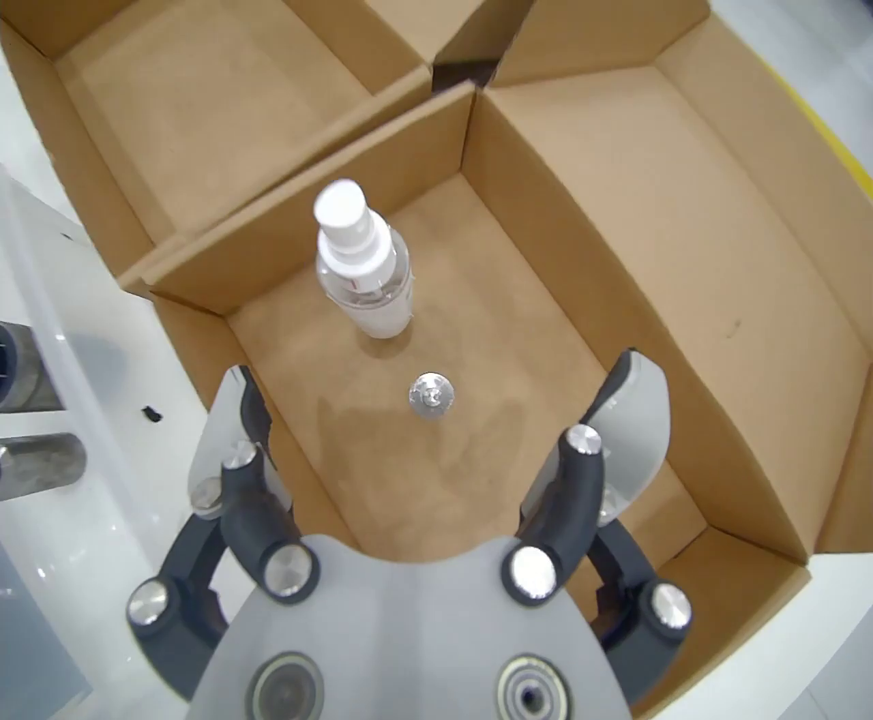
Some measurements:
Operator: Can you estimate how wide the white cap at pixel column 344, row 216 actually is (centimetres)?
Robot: 1.4 centimetres
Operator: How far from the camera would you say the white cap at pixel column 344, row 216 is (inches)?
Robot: 3.5 inches
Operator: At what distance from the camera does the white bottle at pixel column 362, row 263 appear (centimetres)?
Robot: 11.2 centimetres
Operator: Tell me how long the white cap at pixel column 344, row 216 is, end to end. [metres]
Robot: 0.020 metres
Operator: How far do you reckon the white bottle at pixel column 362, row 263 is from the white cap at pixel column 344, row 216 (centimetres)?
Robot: 2.4 centimetres
